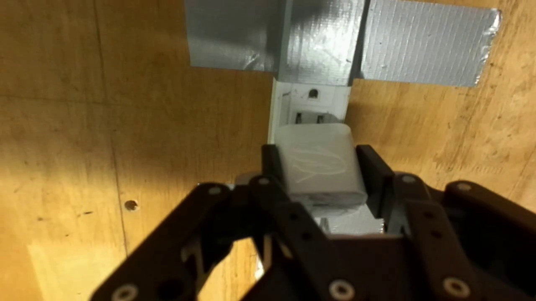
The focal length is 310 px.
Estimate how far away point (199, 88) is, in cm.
19.8
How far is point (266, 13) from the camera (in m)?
0.180
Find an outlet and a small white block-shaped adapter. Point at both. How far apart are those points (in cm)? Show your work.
Outlet: pixel (306, 103), depth ≈ 17.8 cm
Small white block-shaped adapter: pixel (315, 145), depth ≈ 16.8 cm
Difference in the image plane ≈ 2.5 cm
Depth difference = 17.8 - 16.8 = 1.0 cm
Distance = √(difference in the image plane² + depth difference²) = √(2.5² + 1.0²) = 2.7 cm
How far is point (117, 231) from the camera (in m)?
0.244
